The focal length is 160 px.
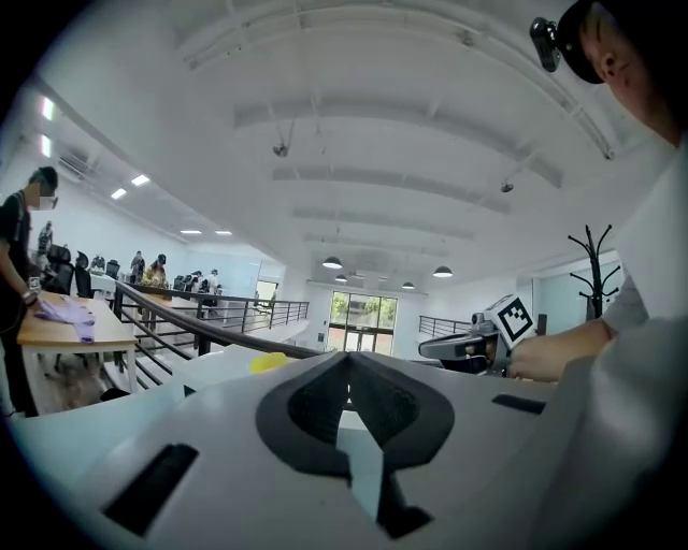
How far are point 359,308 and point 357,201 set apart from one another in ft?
16.954

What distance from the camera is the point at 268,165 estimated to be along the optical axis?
2715 millimetres

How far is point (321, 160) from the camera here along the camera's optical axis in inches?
102.20

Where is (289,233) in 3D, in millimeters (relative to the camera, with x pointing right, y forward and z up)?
(-1679, 4692, 1191)

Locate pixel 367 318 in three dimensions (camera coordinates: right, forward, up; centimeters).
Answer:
(103.3, 749.4, -216.9)

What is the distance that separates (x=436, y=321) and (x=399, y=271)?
109.25 inches

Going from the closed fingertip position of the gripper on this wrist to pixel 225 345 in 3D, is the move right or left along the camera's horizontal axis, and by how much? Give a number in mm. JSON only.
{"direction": "left", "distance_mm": 604}

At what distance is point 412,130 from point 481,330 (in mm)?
2688

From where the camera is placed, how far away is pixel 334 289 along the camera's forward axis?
25.067 ft

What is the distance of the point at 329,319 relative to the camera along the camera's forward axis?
24.253ft

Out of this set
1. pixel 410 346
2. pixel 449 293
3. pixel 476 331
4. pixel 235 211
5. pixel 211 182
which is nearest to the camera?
pixel 476 331

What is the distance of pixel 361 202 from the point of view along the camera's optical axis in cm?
373.0

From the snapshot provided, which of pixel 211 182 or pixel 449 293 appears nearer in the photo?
pixel 211 182

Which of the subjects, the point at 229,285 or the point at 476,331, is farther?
the point at 229,285

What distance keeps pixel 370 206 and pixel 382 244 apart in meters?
1.789

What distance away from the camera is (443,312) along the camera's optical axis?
5746 mm

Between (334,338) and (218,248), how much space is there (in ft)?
20.375

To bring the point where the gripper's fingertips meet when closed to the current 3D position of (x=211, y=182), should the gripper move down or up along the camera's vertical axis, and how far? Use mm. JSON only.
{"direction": "up", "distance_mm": 1300}

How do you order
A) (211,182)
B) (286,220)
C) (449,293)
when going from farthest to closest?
(449,293)
(286,220)
(211,182)

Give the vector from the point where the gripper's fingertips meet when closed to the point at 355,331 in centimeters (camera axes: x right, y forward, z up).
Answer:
(46.3, 728.4, -271.5)

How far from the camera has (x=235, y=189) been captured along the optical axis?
7.240 feet

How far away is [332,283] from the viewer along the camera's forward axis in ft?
24.994

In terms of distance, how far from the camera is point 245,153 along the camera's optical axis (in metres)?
2.142

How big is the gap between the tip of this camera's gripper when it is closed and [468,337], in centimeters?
22.7

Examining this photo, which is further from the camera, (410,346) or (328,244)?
(410,346)

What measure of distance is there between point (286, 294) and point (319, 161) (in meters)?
4.319

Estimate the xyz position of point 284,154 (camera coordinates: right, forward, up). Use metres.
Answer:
(-0.714, 1.591, 1.397)
